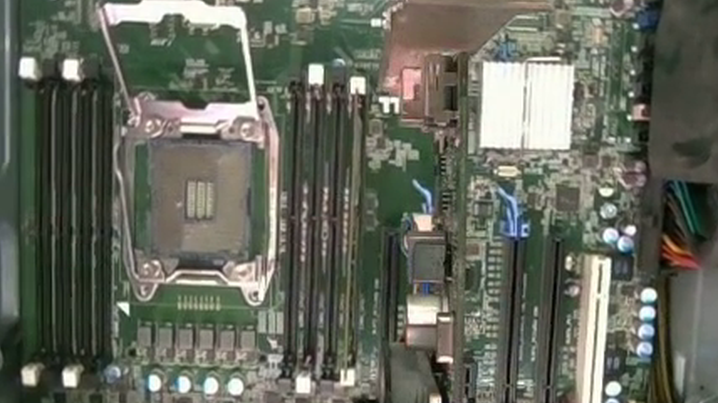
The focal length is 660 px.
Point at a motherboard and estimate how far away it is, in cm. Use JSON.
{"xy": [286, 178], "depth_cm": 32.6}
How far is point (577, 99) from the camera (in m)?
0.325
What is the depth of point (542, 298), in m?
0.333
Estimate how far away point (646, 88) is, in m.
0.321
